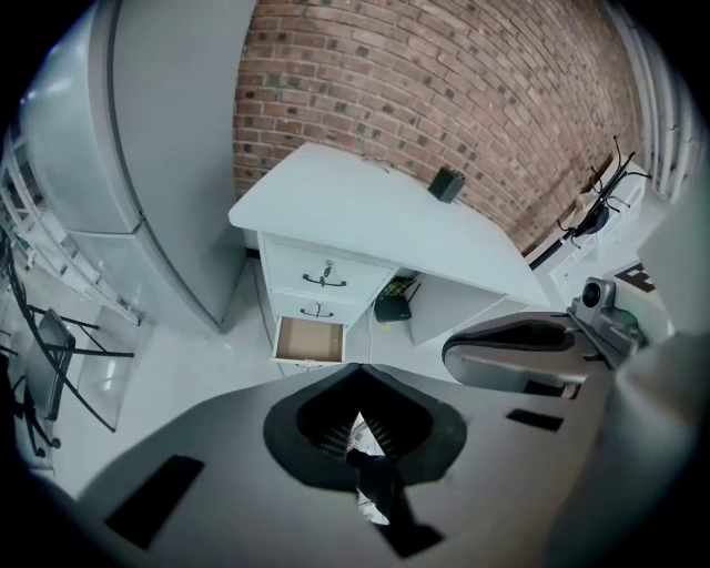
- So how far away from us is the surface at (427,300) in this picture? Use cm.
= 99.9
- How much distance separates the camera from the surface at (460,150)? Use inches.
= 22.9
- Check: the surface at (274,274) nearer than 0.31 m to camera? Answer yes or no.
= no
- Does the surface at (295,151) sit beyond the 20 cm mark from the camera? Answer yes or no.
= yes
